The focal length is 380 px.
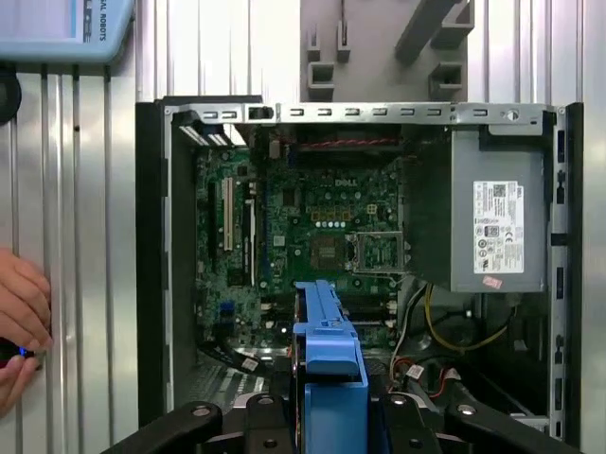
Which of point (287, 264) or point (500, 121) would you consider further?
point (287, 264)

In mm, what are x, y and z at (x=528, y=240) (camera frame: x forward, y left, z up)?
(314, -192, -8)

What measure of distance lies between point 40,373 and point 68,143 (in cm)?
29.5

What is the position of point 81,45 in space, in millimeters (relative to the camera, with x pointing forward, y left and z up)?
(435, 256, 217)

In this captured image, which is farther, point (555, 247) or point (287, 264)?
point (287, 264)

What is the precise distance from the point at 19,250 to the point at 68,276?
7.2cm

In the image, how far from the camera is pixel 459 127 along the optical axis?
30.7 centimetres

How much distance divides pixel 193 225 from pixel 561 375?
38.0 cm

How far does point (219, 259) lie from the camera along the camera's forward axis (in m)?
0.455

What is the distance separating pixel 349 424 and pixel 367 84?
1.400 ft

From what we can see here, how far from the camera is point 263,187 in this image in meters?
0.450

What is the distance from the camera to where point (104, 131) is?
18.63 inches

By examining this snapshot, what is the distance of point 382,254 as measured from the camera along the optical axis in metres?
0.453

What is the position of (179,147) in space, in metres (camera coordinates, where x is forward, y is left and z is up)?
(0.342, 0.111, 0.077)

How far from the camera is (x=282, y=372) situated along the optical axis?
0.458ft

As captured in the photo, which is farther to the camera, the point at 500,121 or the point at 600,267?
the point at 600,267

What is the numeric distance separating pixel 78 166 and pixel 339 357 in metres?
0.476

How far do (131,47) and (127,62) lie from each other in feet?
0.065

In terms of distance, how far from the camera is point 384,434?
100mm

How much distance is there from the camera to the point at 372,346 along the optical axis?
45.9 centimetres

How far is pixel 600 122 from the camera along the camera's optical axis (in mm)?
472
